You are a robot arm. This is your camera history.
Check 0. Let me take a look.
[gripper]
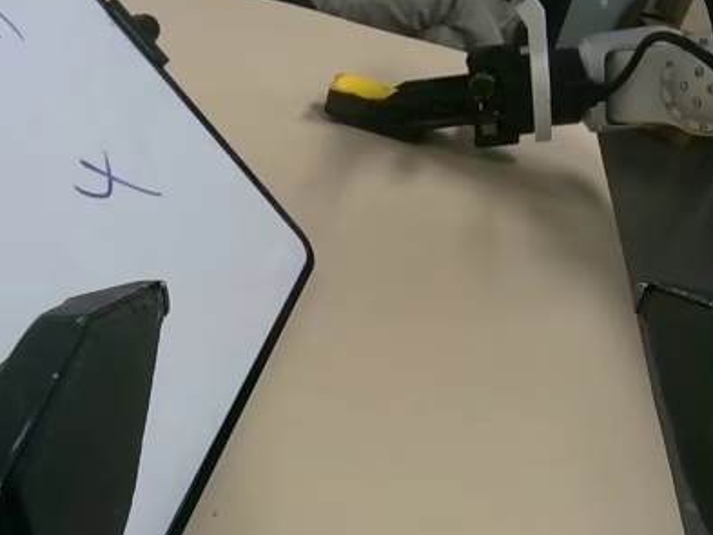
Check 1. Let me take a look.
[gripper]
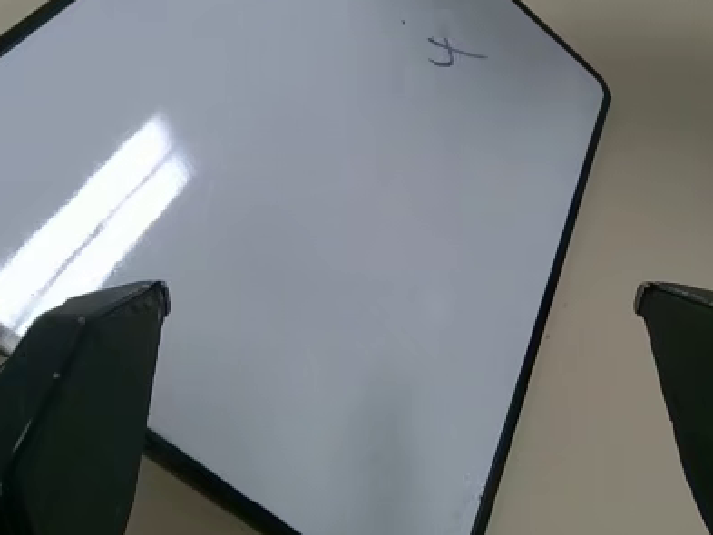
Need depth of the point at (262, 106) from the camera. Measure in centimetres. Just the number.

23.4

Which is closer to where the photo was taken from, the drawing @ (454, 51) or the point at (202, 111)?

point at (202, 111)

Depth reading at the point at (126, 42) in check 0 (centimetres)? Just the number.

27.8

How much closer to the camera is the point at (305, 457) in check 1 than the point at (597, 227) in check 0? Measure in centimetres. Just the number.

22.5

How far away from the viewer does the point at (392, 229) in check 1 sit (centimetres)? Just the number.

24.4

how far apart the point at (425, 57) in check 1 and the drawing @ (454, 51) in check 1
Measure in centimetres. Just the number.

1.9

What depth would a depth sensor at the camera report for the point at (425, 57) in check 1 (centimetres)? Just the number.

29.0

